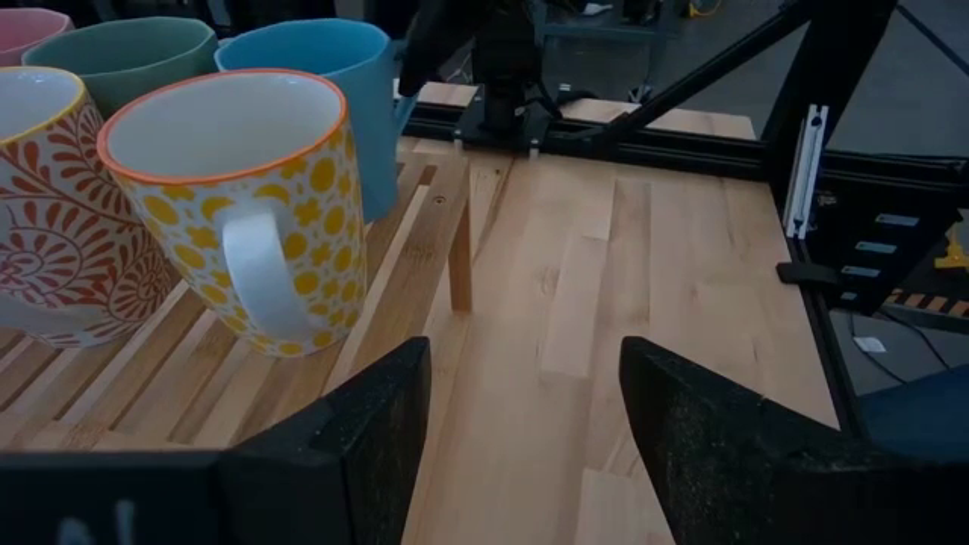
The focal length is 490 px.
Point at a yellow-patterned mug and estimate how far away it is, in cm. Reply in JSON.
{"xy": [243, 197], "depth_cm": 15.1}
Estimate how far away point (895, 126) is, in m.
2.35
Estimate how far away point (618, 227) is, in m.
0.56
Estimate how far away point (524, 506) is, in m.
0.34
